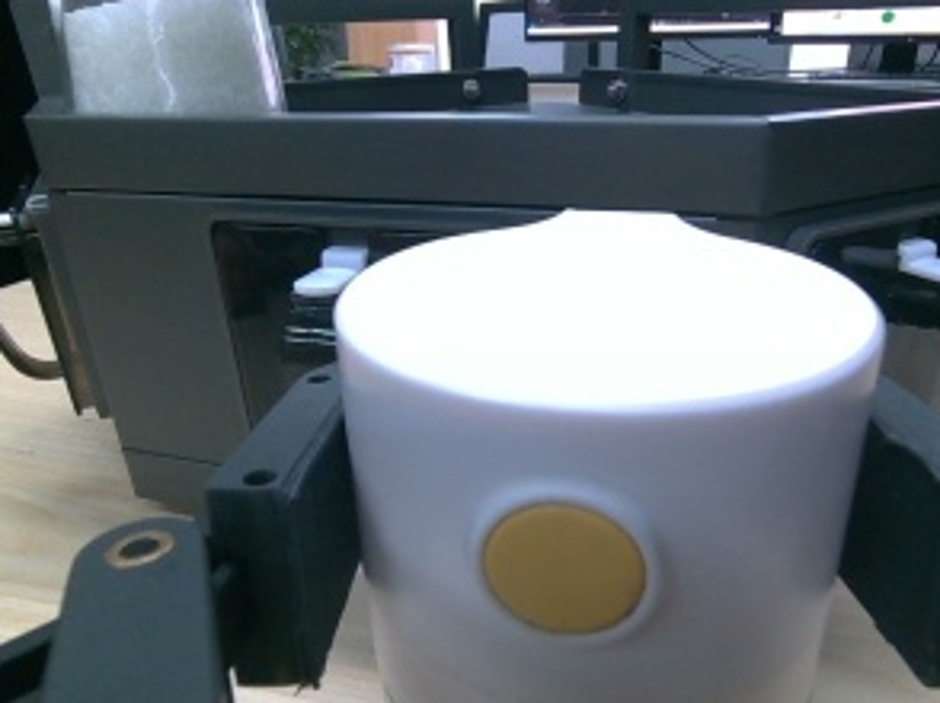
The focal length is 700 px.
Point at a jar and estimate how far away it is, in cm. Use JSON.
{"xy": [164, 39], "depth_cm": 24.0}
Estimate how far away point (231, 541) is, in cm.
7.2
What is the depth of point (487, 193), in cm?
19.2
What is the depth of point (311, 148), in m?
0.20
